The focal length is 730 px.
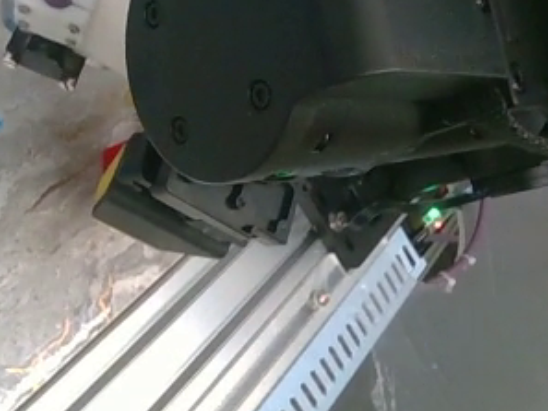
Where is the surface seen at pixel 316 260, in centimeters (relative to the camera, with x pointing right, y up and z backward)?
(2.7, -3.5, -45.3)

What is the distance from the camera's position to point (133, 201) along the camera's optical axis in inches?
11.03

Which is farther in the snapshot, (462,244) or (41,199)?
(462,244)

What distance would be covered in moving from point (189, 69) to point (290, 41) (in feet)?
0.102

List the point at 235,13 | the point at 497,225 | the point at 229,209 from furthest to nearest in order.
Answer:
the point at 497,225, the point at 229,209, the point at 235,13

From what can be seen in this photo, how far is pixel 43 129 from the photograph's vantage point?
347 millimetres

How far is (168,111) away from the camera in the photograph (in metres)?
0.169

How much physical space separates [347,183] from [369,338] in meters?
0.103

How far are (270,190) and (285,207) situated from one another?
10mm

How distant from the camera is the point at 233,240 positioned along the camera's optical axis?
0.283 metres

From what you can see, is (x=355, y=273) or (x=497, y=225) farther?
(x=497, y=225)

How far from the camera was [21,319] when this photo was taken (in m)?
0.322

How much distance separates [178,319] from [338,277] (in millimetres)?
127

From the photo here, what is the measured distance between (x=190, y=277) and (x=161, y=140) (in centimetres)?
22.2

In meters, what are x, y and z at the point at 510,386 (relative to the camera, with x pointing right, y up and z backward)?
(0.194, -0.149, -0.576)

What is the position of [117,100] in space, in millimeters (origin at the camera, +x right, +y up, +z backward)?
(-78, 53, -377)

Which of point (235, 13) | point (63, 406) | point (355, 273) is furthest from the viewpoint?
point (355, 273)

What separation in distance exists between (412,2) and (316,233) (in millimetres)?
322

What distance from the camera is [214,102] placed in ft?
0.514

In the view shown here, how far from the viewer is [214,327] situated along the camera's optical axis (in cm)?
39.1

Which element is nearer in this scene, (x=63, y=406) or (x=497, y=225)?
(x=63, y=406)

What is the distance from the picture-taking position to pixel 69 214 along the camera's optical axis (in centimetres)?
34.7

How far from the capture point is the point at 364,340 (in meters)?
0.469
